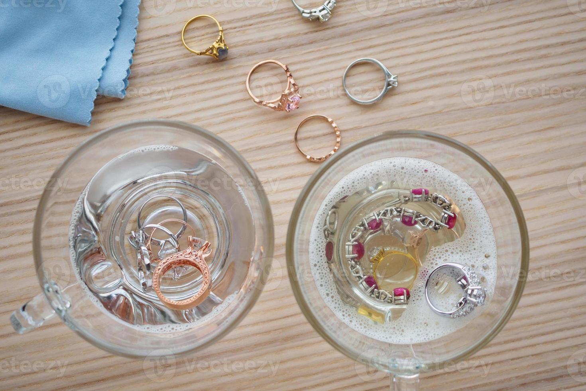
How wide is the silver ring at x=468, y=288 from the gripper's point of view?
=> 2 cm
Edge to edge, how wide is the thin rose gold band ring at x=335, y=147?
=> 2 cm
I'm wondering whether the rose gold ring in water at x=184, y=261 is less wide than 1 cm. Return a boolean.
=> false
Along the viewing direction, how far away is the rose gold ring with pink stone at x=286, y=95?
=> 29 cm
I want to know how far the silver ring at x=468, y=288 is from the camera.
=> 28 cm
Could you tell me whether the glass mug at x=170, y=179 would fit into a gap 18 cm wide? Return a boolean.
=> true
